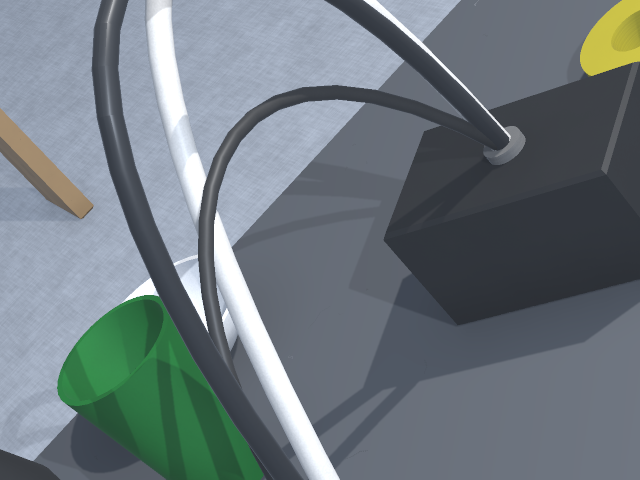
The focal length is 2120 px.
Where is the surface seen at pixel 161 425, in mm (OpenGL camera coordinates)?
(-75, -87, -999)

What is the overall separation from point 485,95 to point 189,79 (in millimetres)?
2317

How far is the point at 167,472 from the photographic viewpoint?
102.4cm

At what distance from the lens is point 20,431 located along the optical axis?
2.980 m

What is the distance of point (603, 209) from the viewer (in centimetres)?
93.0

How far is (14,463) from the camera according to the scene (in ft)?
2.837

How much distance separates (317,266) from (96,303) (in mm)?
1991

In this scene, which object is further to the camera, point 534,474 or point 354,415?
point 354,415

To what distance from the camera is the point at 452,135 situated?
3.322ft

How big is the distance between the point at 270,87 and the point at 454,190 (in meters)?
2.280

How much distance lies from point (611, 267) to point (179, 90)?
235mm

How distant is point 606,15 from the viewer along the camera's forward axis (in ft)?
3.604

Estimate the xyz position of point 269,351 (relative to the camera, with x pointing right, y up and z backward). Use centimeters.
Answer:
(-2.0, -4.4, -82.8)

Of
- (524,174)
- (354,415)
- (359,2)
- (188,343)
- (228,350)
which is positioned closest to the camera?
(188,343)

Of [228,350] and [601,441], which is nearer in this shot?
[228,350]

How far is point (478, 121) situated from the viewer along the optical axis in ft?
3.119

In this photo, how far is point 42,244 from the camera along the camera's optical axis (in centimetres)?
336.1
